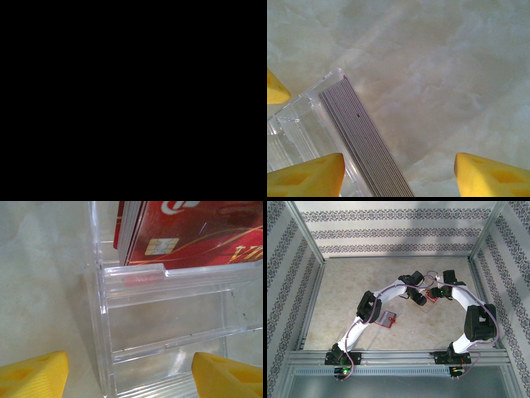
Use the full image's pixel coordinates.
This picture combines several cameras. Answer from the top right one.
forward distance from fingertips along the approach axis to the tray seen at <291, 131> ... 7.4 centimetres.
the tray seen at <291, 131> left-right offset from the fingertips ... Left by 11.7 centimetres.
